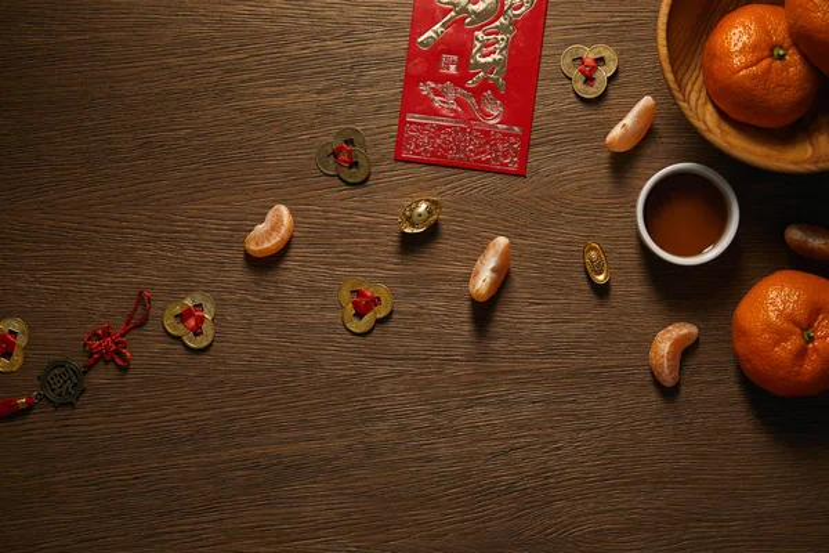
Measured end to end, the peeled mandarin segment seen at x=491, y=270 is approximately 4.2 cm.
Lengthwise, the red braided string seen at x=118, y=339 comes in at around 6.0 cm.
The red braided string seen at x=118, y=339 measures 2.6 cm across.
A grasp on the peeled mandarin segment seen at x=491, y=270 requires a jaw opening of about 2.0 cm.
